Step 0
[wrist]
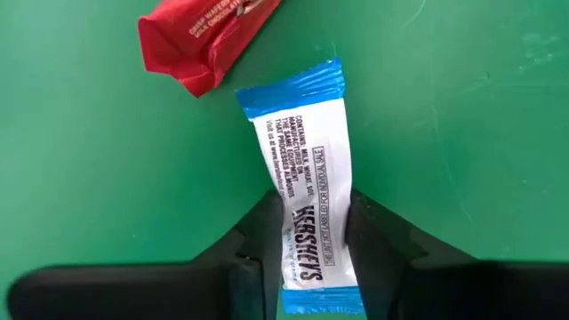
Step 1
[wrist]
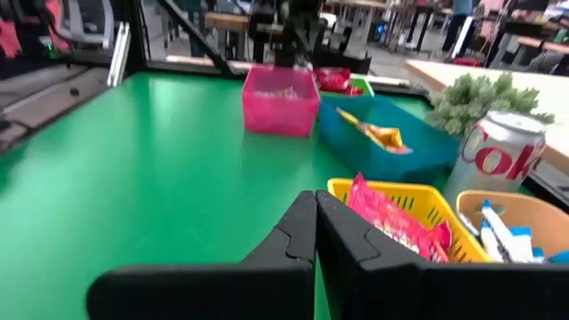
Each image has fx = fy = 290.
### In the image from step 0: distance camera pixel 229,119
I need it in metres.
0.101 m.

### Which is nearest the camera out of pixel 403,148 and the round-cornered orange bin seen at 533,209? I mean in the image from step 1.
The round-cornered orange bin seen at 533,209.

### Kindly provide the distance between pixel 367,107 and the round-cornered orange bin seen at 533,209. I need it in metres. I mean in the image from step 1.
0.287 m.

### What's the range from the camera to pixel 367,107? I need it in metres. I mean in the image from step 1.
0.514 m.

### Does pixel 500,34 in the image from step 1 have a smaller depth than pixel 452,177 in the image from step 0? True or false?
False.

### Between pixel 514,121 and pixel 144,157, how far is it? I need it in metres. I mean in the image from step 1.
0.430 m.

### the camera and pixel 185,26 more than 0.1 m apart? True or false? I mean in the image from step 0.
False.

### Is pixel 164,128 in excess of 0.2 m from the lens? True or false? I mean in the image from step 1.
True.

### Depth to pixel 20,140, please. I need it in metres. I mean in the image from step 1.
0.383 m.

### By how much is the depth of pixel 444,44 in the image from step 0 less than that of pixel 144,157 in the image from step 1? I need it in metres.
0.288 m.

